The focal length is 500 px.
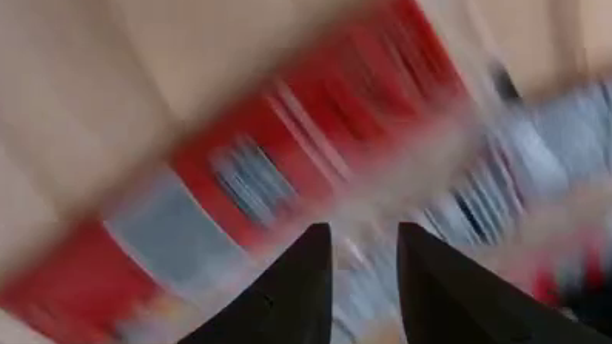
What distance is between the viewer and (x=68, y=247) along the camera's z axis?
154 millimetres

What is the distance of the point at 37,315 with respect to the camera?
164 mm

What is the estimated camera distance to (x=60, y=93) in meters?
0.138

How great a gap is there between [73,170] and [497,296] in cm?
12.5

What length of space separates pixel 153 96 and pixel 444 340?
0.104 m

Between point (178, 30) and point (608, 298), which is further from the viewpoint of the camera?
point (608, 298)

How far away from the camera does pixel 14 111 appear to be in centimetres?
13.7

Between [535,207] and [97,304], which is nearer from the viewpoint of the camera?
[97,304]

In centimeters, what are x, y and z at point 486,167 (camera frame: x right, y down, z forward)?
(6.2, -0.2, 17.0)

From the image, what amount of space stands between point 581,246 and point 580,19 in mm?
99

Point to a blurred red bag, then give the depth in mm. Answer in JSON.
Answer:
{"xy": [295, 145], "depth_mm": 148}

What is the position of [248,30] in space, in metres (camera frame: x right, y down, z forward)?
(-0.016, -0.040, 0.141)

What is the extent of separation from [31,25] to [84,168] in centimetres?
4.3

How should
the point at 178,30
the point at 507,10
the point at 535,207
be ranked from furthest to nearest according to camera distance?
the point at 535,207 → the point at 507,10 → the point at 178,30

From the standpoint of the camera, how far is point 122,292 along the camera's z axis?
0.161 m

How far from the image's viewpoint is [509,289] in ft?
0.244

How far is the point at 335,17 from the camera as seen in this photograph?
0.477 feet

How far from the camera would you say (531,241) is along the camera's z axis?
202 mm
